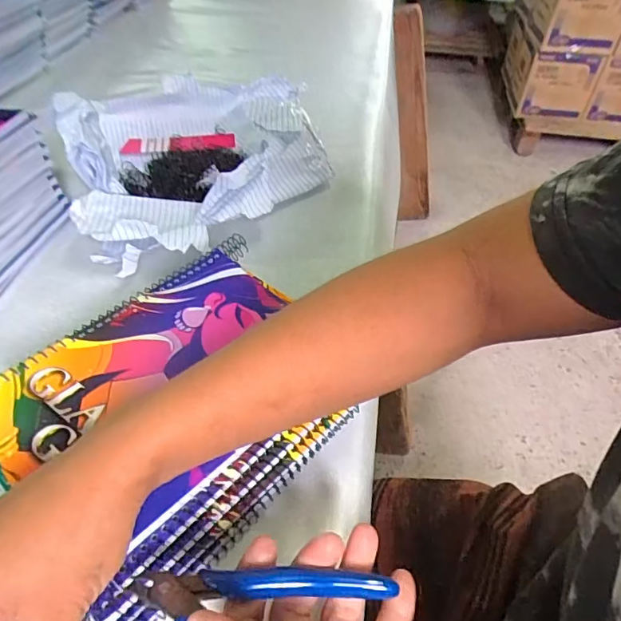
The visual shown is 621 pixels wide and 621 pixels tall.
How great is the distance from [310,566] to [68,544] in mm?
107

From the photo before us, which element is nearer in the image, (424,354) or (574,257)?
(574,257)

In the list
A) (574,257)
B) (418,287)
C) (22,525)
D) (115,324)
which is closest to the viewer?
(22,525)

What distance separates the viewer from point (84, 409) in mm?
284

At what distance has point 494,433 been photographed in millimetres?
1237

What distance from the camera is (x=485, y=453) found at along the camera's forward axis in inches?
47.21

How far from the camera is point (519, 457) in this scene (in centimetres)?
119.4

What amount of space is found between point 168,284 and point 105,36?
30.69 inches

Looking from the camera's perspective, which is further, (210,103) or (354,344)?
(210,103)

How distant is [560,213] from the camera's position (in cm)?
22.2

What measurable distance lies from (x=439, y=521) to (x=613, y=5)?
2142mm

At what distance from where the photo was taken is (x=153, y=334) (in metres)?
0.323

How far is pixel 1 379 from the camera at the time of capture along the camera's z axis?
297mm

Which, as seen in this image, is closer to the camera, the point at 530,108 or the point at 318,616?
the point at 318,616

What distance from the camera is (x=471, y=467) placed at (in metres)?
1.181

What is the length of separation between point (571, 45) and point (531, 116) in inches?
12.74

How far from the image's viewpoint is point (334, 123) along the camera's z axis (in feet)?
2.119

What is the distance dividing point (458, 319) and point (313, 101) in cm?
50.5

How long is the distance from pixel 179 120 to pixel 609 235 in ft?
1.712

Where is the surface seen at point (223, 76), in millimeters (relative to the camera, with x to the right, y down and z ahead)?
(-163, -442, 896)

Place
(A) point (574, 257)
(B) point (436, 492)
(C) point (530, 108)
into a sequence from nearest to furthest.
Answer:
(A) point (574, 257) < (B) point (436, 492) < (C) point (530, 108)

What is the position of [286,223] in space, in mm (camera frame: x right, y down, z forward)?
(-25, -93, 505)

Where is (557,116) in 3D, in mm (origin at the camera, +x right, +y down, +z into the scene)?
(1091, -855, 2096)
